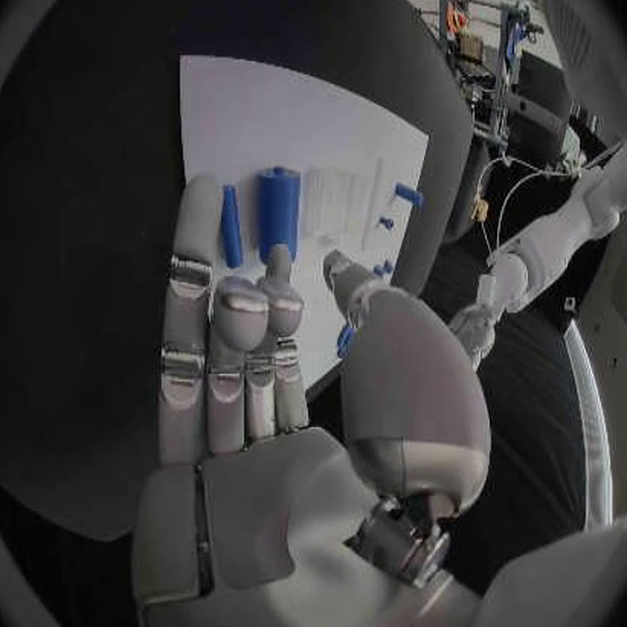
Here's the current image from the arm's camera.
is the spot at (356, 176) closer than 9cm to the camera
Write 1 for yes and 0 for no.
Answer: 0
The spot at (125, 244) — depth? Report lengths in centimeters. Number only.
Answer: 9.7
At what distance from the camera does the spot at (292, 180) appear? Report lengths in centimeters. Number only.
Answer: 12.9
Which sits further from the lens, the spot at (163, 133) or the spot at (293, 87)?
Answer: spot at (293, 87)
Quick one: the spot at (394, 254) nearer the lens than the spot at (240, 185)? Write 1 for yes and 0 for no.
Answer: 0
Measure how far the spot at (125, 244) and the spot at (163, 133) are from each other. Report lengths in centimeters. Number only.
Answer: 6.2
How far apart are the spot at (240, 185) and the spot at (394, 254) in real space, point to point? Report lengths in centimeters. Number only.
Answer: 32.9
